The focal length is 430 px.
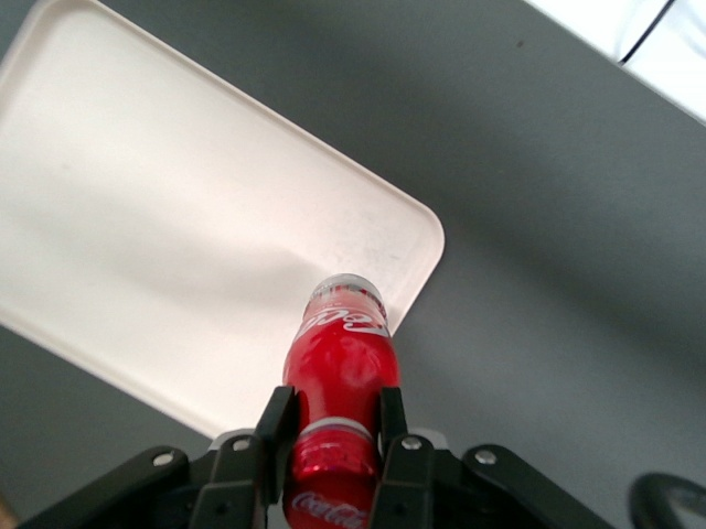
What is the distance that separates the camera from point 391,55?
36.3 cm

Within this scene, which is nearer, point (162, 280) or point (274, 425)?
point (274, 425)

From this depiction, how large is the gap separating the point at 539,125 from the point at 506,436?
289 millimetres

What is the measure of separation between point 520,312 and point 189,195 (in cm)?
31.1

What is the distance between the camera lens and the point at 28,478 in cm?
37.1

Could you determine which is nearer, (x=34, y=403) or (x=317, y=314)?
(x=317, y=314)

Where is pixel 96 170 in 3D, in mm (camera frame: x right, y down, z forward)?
(-219, -79, 353)

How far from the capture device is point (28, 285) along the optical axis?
0.356 m

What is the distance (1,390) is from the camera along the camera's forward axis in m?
0.364

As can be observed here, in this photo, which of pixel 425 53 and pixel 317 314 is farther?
pixel 425 53

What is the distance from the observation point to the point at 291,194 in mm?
366

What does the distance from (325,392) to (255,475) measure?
4.5cm

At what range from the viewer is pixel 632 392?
40.3cm

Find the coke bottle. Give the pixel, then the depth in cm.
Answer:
(339, 357), 15.7 cm

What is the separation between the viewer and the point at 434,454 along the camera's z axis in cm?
10.5

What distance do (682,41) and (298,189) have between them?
1.205 feet

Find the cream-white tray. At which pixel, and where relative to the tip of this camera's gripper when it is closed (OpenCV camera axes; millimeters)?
(167, 211), offset (-152, -99, 204)

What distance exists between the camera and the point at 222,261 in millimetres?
366

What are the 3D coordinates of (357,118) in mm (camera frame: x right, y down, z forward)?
(0, -126, 365)
